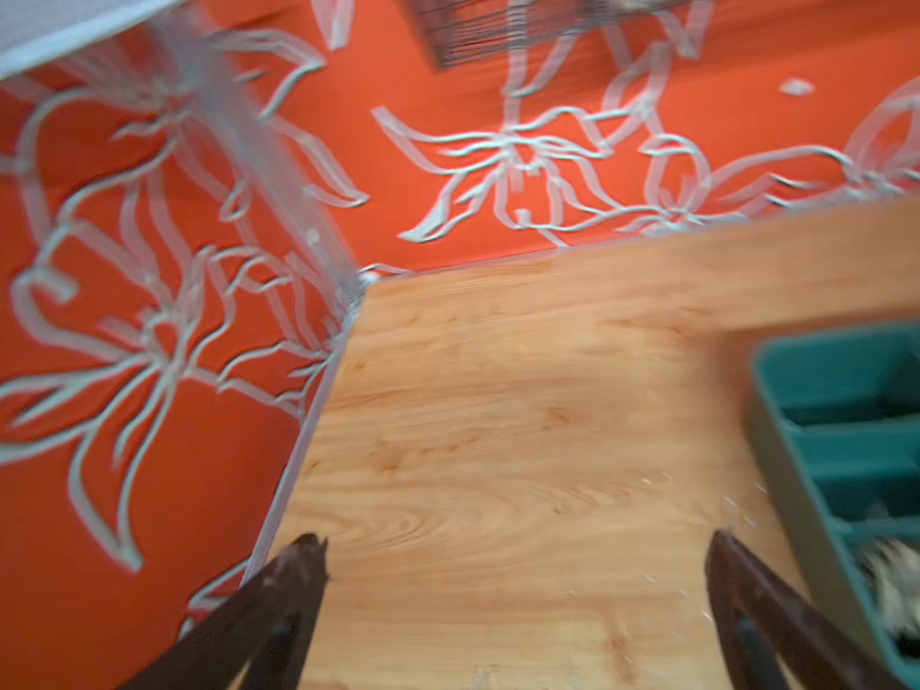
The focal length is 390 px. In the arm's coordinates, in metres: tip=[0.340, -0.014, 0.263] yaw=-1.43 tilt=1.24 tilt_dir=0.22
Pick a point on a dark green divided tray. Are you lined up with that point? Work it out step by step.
Dark green divided tray: at (870, 458)
Where the gripper would land if it went straight down: (582, 667)
Gap right in the image ≈ 0.239 m
Gap up in the image ≈ 0.111 m
Image right, in the arm's axes = (cos(yaw), sin(yaw)) = (cos(-1.43), sin(-1.43)) = (0.140, -0.990)
Image up, in the arm's axes = (-sin(yaw), cos(yaw)) = (0.990, 0.140)
Move = gap right * image right + gap up * image up = 0.239 * (0.140, -0.990) + 0.111 * (0.990, 0.140) = (0.143, -0.221) m
New position = tip + move = (0.340, -0.014) + (0.143, -0.221) = (0.483, -0.235) m
Distance to move = sqrt(0.143^2 + (-0.221)^2) = 0.263 m
Lined up (within 0.02 m)? 0.263 >= 0.02, so no
